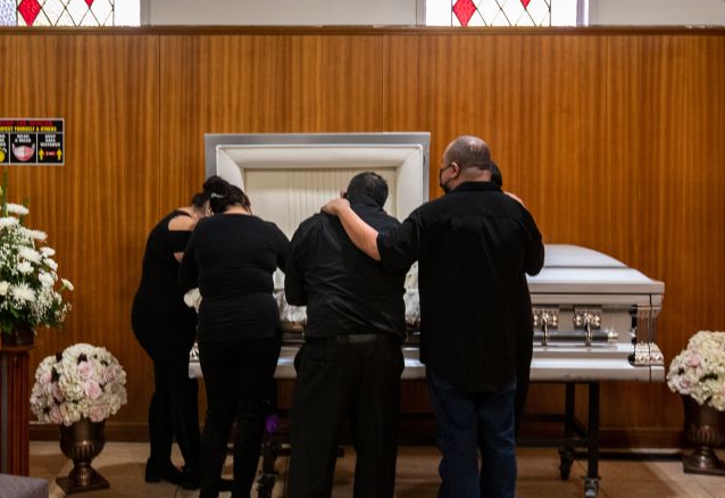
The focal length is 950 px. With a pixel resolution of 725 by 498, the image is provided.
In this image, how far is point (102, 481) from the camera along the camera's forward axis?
4382mm

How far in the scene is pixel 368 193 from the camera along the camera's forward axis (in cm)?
357

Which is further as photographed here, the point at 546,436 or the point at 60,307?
the point at 546,436

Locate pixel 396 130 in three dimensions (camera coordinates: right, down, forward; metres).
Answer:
(0.17, -0.62, 4.94)

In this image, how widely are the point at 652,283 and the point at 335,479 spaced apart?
1709 millimetres

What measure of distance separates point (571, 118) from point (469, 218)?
1.80 metres

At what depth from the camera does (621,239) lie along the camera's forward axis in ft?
16.5

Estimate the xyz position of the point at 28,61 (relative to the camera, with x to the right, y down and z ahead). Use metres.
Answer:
(-1.75, -0.98, 4.87)

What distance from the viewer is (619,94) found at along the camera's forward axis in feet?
16.2

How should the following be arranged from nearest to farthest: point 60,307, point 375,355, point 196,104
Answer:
point 375,355 < point 60,307 < point 196,104

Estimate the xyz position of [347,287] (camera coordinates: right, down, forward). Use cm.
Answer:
(-6, 13, 342)

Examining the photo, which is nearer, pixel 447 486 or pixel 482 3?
pixel 447 486

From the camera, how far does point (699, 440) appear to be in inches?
185

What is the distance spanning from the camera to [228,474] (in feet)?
15.3

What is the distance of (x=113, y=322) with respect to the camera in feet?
16.5

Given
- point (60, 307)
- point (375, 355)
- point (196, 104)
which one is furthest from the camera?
point (196, 104)

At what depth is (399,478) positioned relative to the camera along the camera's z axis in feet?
15.1

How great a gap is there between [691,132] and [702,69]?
332mm

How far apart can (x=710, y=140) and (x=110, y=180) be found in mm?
3150

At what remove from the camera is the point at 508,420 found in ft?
11.8

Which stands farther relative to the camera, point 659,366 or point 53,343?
point 53,343

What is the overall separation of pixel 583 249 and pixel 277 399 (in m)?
1.80

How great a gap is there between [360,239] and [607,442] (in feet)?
7.89
